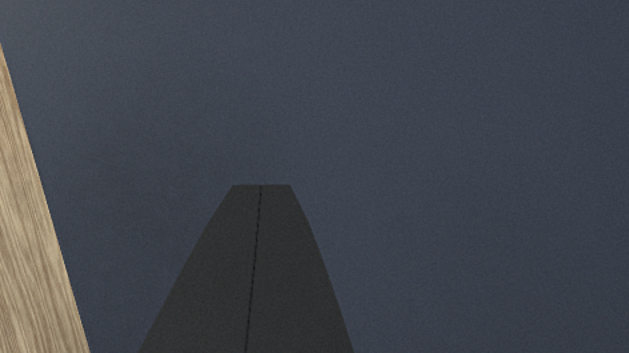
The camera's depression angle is 78 deg.
